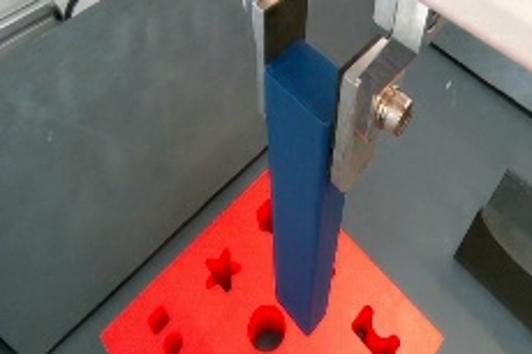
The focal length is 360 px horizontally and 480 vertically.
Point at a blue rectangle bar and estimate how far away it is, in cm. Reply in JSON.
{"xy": [301, 84], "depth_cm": 13.7}
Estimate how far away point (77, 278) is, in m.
0.386
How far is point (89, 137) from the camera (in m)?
0.384
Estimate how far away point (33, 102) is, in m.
0.358
